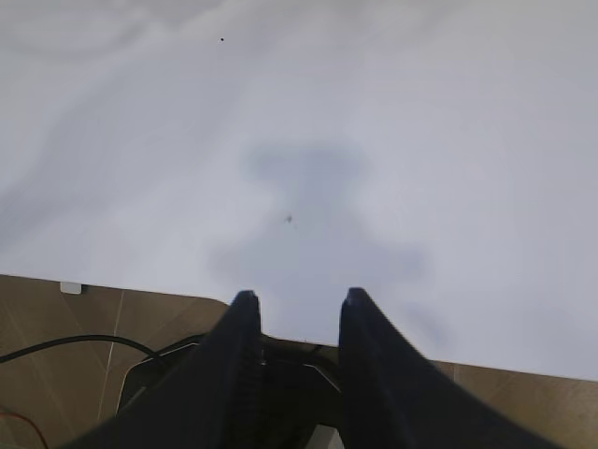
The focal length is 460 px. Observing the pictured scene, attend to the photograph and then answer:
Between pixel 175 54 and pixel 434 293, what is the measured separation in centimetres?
32.1

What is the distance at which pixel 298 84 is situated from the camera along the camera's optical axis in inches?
16.27

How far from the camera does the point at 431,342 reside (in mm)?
343

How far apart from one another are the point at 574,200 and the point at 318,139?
204 mm

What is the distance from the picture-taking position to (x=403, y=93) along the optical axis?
1.291ft

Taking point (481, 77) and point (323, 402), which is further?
point (323, 402)

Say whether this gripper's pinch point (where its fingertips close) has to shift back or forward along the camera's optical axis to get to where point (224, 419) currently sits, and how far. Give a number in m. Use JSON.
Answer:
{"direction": "back", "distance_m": 0.050}

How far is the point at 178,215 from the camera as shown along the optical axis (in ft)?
1.323

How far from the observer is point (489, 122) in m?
0.374

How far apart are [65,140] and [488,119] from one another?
38.3 cm

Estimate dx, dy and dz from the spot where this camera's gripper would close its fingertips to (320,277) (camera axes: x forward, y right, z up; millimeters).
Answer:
(248, 17, -32)

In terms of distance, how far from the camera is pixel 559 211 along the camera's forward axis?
349mm

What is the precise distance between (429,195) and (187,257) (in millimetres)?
208

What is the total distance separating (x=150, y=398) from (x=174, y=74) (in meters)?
0.410

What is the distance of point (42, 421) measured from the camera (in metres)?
1.175

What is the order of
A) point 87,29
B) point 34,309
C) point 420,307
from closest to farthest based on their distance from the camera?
point 420,307, point 87,29, point 34,309

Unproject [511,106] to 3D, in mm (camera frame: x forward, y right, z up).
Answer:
(374, 171, 81)

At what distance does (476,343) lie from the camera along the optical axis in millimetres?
338

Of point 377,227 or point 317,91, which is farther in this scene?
point 317,91

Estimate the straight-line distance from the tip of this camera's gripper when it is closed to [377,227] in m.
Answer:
0.257

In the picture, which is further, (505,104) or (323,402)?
(323,402)

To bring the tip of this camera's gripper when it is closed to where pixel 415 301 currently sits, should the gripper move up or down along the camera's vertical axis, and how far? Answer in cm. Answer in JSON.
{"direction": "down", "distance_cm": 4.7}

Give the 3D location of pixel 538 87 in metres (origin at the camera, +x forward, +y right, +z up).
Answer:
(0.374, 0.192, 0.096)

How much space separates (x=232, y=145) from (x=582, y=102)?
28.9 centimetres

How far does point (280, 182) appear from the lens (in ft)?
1.292

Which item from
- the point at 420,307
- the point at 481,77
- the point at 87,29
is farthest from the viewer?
the point at 87,29

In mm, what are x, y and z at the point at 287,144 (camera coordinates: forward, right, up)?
(401, -12, 54)
